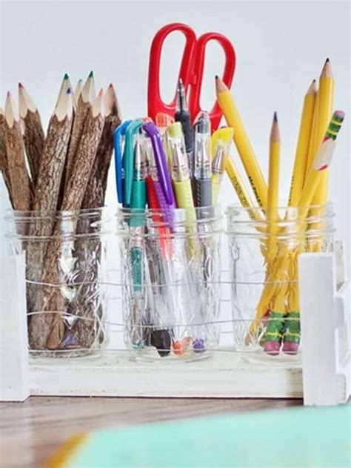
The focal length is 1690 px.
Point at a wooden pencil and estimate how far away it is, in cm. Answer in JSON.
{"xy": [93, 242], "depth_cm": 109.9}
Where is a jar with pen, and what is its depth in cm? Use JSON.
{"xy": [168, 239], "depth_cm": 106.9}
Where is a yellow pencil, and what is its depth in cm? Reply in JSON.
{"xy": [272, 188], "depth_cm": 106.6}
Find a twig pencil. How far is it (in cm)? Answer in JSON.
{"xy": [72, 201], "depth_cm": 108.3}
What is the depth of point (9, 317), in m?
1.06
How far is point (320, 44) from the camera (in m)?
1.34
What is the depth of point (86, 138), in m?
1.07
